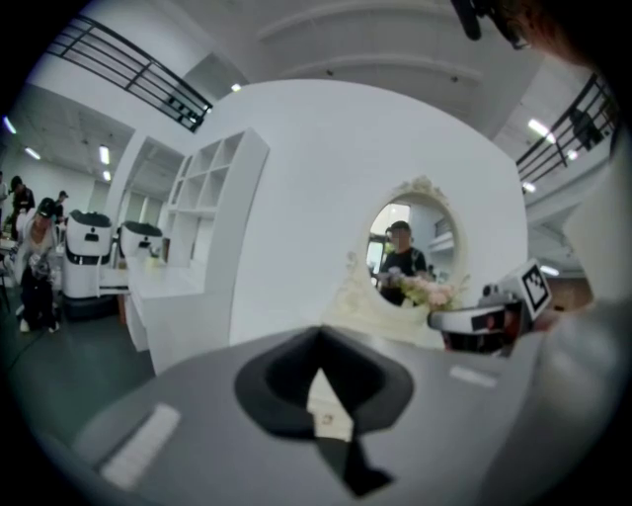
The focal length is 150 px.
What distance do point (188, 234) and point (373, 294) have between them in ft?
5.134

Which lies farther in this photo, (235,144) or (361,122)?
(235,144)

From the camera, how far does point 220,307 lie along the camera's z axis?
890 mm

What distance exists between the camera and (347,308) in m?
0.695

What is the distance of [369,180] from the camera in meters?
0.755

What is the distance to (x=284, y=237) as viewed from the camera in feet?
2.930

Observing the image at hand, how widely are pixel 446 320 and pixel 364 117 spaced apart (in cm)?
123.8

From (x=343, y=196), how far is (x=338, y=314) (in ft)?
2.067

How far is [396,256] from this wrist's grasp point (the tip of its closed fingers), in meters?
0.673

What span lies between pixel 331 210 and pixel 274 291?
1.935 feet

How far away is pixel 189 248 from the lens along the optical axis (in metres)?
1.149

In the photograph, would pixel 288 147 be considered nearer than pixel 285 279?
No

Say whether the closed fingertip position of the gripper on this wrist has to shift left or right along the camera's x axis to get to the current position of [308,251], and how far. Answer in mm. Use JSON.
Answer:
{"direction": "left", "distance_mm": 54}

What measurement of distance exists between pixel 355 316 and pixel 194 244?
1.505 m

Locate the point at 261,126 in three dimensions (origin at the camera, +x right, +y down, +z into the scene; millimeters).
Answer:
(-530, -1211, 1121)

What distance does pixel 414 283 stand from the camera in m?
0.567

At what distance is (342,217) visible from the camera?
2.587ft

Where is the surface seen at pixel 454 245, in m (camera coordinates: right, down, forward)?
(0.670, -0.034, 0.572)

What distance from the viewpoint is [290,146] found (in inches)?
37.96

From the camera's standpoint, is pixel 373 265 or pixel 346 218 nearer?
pixel 373 265

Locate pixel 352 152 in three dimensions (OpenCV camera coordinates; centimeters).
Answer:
(21.6, -61.5, 80.3)

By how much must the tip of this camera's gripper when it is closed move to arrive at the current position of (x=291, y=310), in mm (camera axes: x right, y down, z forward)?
(-153, 285, 716)

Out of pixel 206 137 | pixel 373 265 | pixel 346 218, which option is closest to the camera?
pixel 373 265

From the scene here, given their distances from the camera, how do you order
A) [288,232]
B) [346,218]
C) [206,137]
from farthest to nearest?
[206,137] → [288,232] → [346,218]

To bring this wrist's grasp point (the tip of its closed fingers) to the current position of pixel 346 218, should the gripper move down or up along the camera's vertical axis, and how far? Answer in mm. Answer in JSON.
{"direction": "up", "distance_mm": 235}

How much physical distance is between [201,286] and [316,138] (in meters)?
1.249

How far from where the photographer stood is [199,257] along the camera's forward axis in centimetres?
115.6
